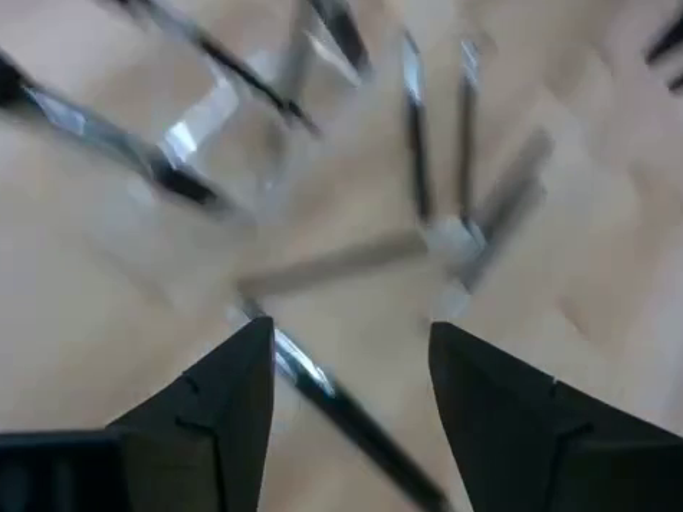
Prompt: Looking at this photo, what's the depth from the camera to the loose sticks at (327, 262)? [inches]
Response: 9.5 inches

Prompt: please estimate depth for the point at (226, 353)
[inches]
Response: 3.3 inches

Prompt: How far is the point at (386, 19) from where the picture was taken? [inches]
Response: 12.4 inches

